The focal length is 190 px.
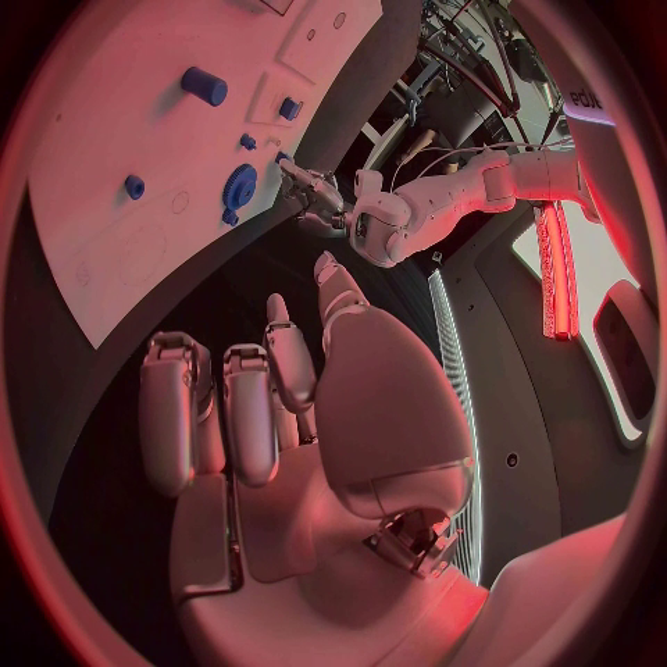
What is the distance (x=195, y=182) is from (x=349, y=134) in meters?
0.542

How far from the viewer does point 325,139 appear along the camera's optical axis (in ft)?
1.238

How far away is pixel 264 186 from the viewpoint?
306 mm

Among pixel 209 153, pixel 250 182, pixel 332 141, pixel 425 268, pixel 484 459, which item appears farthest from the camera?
pixel 425 268

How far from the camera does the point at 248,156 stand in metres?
0.206

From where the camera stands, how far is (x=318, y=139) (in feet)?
1.145

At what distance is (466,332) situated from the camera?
175.8cm

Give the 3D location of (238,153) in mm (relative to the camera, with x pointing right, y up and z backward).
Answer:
(-117, 188, -186)

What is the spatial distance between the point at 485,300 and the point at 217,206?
2420mm

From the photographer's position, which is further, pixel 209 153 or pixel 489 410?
pixel 489 410

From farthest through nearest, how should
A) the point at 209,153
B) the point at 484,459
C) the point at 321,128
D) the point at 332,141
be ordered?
the point at 484,459 → the point at 332,141 → the point at 321,128 → the point at 209,153

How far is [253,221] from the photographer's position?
385 millimetres

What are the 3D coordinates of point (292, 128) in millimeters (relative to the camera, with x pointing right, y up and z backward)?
(-59, 274, -239)

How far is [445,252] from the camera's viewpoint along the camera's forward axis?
2.604 metres

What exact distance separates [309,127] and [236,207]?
195 millimetres

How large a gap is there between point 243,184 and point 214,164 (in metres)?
0.059

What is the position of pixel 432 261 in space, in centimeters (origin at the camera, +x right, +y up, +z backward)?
(168.3, 91.9, -266.2)

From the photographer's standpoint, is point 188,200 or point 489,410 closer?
point 188,200

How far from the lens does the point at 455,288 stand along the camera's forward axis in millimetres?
2230

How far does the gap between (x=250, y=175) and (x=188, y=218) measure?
0.340 feet

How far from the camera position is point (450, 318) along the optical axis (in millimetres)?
2073

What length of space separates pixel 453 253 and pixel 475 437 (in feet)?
7.878

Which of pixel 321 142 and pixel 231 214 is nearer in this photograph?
pixel 231 214
